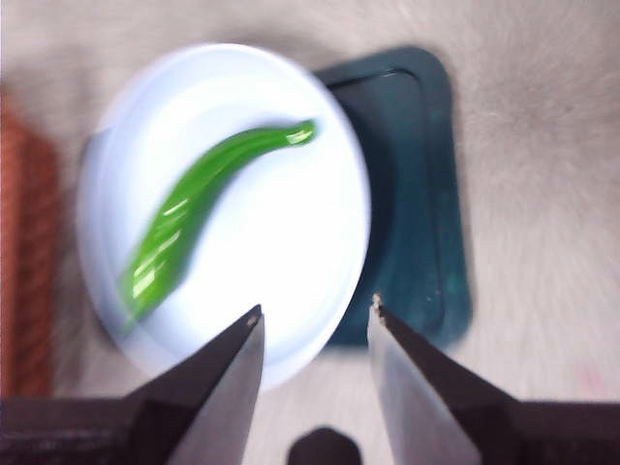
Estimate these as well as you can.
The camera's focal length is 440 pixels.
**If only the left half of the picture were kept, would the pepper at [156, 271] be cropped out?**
No.

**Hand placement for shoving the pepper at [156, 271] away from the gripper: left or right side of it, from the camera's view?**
Right.

